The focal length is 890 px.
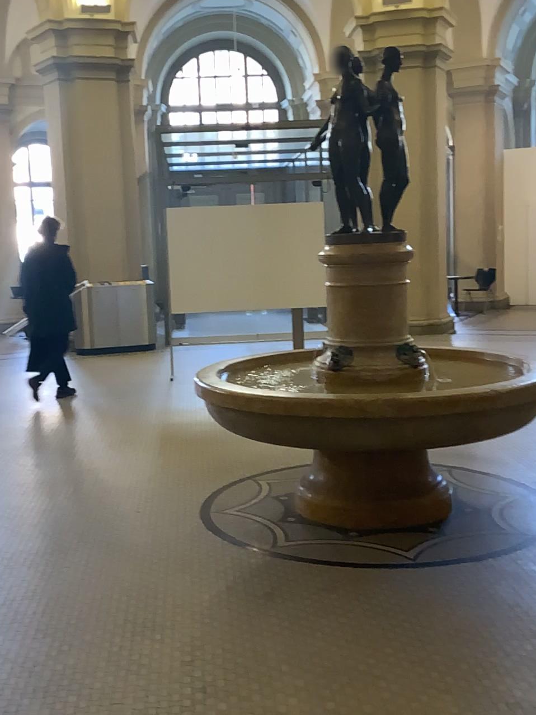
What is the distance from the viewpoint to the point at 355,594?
385cm

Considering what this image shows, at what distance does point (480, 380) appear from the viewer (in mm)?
4407

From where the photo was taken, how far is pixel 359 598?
3.80 m

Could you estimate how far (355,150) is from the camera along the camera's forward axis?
4.87 m

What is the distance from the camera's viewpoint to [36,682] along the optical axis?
10.3 feet

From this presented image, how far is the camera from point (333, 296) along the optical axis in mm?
4945

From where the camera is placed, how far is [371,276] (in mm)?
4756

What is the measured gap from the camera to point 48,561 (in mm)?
4279

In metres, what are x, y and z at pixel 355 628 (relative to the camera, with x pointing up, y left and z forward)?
(-1.05, -0.34, 3.53)

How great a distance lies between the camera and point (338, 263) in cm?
485

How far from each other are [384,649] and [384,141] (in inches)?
104

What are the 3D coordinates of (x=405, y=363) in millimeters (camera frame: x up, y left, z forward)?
(-33, -737, 4812)

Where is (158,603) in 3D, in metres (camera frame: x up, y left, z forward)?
(-1.04, 0.47, 3.80)
